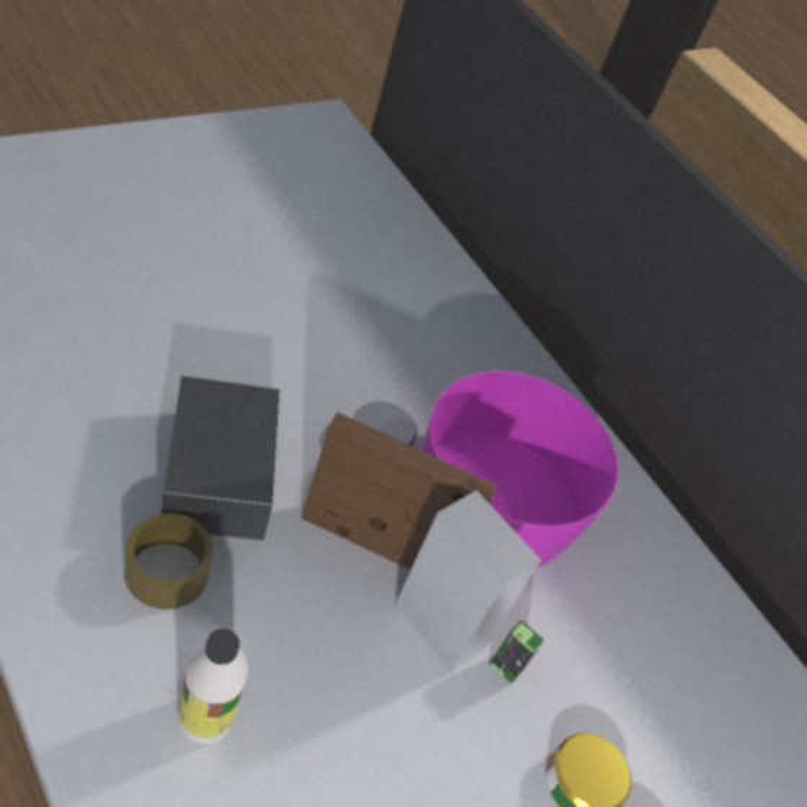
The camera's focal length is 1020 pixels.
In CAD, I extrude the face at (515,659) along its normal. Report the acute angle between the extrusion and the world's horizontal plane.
0°

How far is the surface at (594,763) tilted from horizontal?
0°

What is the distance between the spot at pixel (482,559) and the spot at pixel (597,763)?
259 mm

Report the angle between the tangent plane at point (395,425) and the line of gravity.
90°

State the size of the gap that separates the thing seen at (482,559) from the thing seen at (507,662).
14 mm

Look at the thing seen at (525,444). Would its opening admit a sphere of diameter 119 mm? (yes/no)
yes

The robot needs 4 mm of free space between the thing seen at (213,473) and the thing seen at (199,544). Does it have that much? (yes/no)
yes

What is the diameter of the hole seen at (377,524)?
23 mm

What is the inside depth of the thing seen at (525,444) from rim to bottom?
108 mm

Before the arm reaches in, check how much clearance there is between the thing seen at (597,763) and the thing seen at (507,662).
84 mm

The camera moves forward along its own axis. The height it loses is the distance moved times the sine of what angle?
46°

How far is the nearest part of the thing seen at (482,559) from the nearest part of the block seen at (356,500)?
5 mm

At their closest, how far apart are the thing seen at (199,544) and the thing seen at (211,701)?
99 mm

